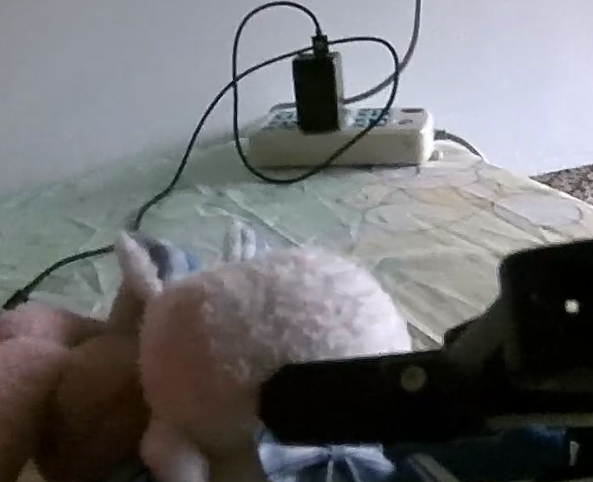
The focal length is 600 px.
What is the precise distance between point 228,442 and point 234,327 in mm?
25

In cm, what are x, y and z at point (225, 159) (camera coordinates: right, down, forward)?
(-6.9, -8.0, 57.5)

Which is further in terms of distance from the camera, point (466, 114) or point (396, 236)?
point (466, 114)

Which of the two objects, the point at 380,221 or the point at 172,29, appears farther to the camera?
the point at 172,29

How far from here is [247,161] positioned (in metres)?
0.55

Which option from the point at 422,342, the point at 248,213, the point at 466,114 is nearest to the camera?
the point at 422,342

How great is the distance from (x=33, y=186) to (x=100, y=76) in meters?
0.13

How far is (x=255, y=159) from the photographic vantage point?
0.54 m

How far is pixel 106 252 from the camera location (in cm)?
40.4

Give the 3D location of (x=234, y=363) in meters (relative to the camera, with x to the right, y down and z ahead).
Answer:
(-0.013, 0.026, 0.128)

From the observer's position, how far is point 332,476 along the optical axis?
126 mm

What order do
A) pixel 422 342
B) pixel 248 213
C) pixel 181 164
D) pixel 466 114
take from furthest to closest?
pixel 466 114, pixel 181 164, pixel 248 213, pixel 422 342

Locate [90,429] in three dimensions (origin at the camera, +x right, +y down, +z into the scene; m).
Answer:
(-0.053, 0.047, 0.142)

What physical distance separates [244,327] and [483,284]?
22.0 cm

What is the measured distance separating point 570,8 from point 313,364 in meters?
0.84

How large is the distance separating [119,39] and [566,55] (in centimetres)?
61.5

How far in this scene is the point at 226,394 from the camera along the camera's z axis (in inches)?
4.97

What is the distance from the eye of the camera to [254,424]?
12.5 centimetres

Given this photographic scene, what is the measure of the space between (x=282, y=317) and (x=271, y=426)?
25mm

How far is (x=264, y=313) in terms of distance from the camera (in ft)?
0.44

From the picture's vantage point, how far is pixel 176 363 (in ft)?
0.43

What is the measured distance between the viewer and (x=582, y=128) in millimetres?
850
